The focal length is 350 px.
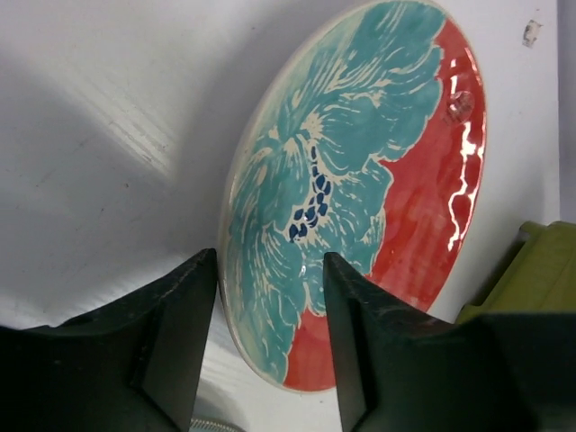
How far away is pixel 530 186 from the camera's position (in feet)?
1.36

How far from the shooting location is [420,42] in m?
0.18

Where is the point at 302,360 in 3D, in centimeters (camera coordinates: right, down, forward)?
(1.2, 7.9, 19.8)

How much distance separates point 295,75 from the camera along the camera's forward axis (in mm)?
135

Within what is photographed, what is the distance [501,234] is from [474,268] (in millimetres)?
61

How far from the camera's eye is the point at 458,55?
19.9 centimetres

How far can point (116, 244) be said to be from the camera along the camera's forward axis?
0.14m

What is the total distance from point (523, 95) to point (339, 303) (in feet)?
1.12

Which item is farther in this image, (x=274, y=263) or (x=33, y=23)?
(x=274, y=263)

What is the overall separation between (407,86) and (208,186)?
12.5cm

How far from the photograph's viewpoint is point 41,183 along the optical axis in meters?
0.11

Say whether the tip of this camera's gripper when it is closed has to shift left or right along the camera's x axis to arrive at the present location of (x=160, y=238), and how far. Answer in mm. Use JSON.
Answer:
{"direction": "left", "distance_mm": 44}

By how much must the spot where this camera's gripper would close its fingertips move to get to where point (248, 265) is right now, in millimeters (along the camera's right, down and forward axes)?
(-9, 3, 4)

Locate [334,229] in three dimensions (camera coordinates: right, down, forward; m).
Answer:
(0.030, 0.006, 0.198)

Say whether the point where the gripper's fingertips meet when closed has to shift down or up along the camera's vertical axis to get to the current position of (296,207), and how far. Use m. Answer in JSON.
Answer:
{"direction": "up", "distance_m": 0.023}

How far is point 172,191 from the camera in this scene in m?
0.14

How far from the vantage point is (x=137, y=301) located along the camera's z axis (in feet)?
0.29

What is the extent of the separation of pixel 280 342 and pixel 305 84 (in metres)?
0.12

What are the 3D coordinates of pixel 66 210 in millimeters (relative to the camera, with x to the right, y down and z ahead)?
(-74, -3, 121)

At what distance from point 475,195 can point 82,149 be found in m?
0.26

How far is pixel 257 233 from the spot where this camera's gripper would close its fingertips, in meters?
0.01

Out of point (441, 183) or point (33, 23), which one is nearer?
point (33, 23)

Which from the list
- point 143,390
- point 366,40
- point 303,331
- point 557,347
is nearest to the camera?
point 557,347

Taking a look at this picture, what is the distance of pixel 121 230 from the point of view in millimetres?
135

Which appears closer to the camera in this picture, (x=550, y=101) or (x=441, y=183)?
(x=441, y=183)

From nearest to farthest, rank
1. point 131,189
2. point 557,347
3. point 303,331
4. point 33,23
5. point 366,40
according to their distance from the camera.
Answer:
point 557,347 < point 33,23 < point 131,189 < point 366,40 < point 303,331

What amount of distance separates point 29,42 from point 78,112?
0.02 m
